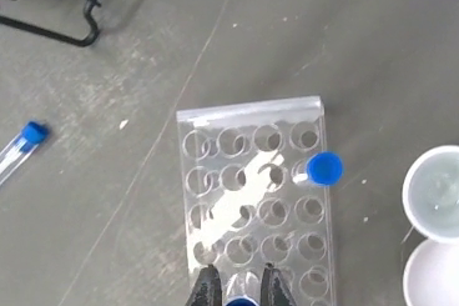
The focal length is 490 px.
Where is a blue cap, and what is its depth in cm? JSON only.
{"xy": [324, 167], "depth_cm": 19.2}
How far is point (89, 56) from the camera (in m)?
0.299
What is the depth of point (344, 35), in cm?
26.9
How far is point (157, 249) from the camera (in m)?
0.299
